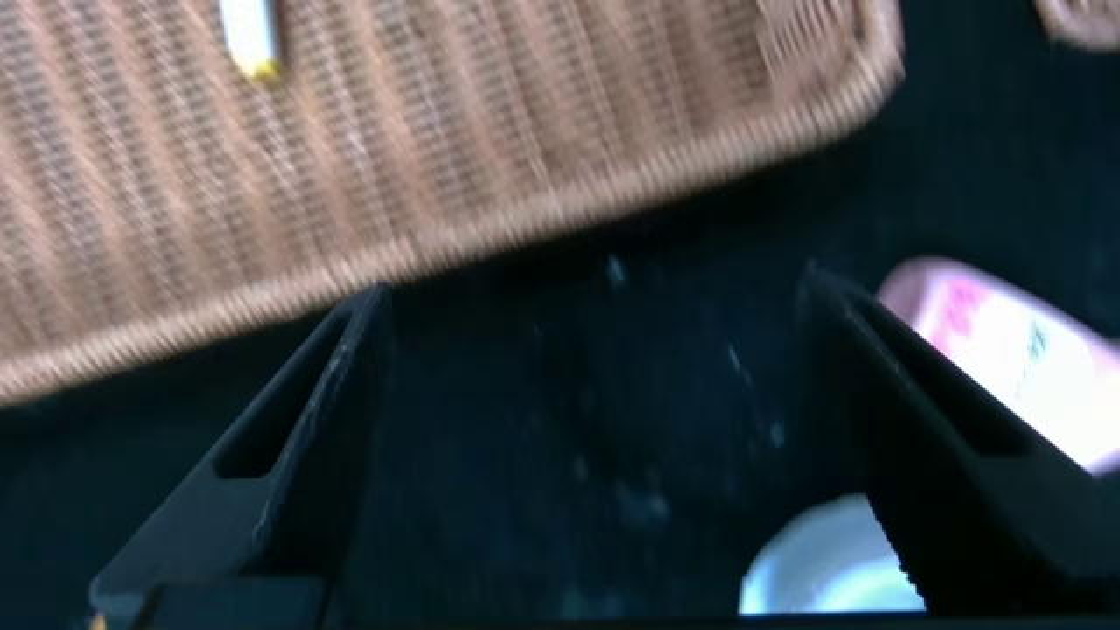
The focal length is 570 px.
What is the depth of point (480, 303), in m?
0.22
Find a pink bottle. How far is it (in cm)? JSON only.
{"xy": [1021, 347], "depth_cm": 19.4}
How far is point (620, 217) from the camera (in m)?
0.22
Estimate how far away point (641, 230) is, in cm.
21.8
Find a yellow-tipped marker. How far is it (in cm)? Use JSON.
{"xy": [251, 27], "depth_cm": 19.4}
